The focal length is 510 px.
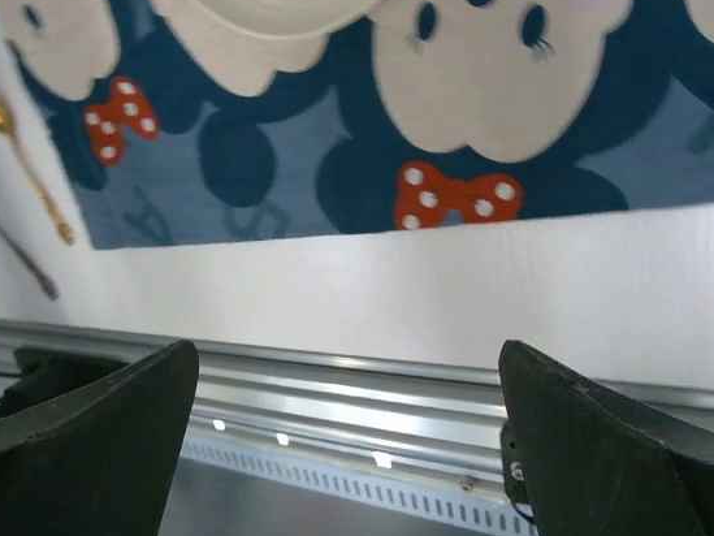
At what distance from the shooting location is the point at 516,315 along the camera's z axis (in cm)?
32.5

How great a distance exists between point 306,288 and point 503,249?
15.6 centimetres

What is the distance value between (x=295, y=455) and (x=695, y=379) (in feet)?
1.095

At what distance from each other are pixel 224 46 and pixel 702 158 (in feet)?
0.940

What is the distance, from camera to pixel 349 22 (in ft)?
0.967

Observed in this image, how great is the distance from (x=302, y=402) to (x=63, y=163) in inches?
12.00

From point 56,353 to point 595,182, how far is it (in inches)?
23.57

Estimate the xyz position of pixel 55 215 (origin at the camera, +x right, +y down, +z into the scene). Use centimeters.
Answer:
(-29.6, -5.2, 49.9)

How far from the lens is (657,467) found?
7.2cm

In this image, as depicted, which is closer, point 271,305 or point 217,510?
point 271,305

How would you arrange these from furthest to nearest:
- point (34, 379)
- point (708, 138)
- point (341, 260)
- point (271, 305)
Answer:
point (34, 379)
point (271, 305)
point (341, 260)
point (708, 138)

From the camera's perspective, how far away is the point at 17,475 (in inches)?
2.73

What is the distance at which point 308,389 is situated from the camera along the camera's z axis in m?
0.439

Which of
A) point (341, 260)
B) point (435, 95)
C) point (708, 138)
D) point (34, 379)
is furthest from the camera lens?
point (34, 379)

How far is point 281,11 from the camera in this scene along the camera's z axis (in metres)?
0.297

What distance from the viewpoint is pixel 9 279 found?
0.589 metres

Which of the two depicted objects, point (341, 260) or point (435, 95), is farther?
point (341, 260)

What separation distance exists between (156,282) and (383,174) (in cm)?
26.1

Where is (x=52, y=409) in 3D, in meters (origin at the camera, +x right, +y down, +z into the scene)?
(-0.055, 0.026, 0.092)

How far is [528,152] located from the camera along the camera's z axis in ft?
0.917

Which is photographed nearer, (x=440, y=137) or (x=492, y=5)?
(x=492, y=5)

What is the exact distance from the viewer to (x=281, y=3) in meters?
0.299

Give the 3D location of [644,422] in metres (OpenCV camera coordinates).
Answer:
(0.050, 0.027, 0.086)
